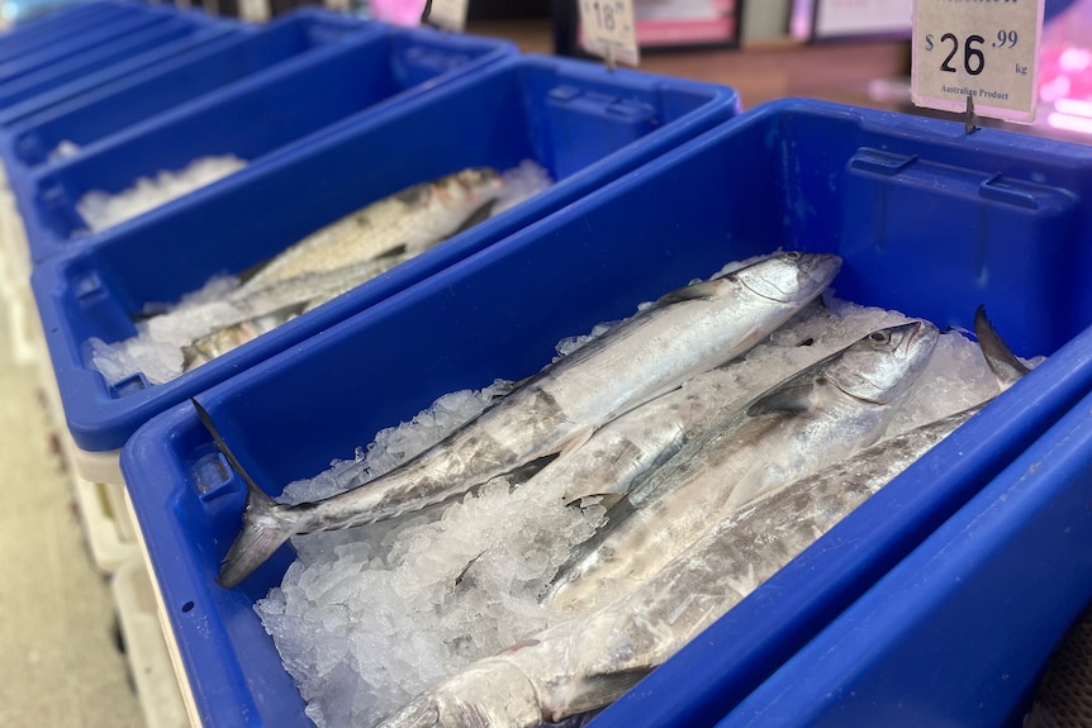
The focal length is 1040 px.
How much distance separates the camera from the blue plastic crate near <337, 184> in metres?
0.922m
